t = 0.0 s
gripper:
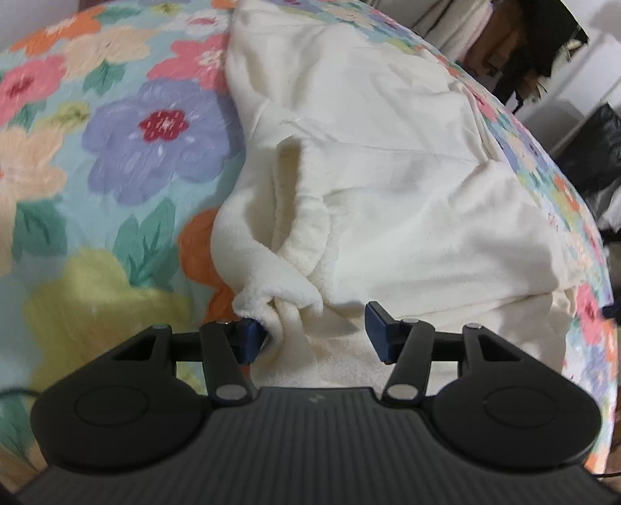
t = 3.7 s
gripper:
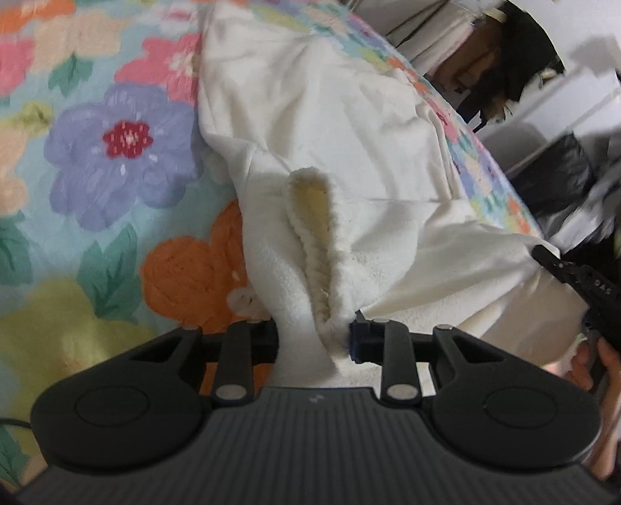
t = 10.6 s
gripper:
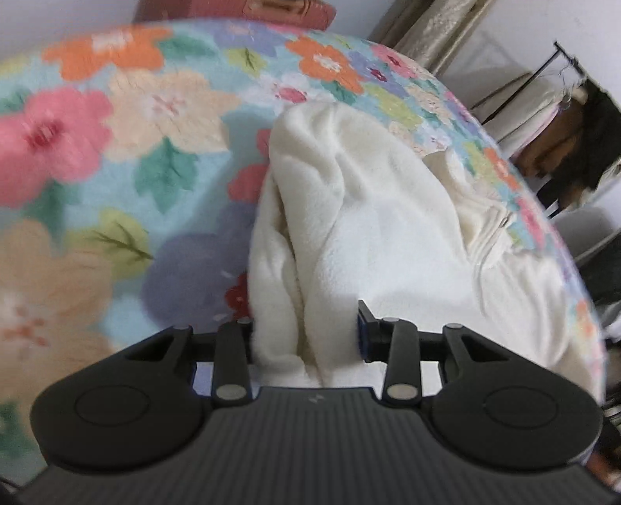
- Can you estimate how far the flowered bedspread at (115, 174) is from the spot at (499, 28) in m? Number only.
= 1.642
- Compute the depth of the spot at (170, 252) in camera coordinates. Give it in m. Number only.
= 0.185
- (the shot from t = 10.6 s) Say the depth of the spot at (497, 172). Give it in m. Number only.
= 0.622
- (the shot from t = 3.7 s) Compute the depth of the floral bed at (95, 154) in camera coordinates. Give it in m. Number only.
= 0.185
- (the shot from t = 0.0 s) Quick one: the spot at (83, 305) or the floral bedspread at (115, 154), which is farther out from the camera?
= floral bedspread at (115, 154)
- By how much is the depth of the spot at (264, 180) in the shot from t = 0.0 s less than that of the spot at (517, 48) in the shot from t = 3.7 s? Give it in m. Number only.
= 0.518
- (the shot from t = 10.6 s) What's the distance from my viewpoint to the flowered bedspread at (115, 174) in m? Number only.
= 0.187
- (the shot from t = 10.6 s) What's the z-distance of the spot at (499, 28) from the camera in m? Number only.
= 0.870
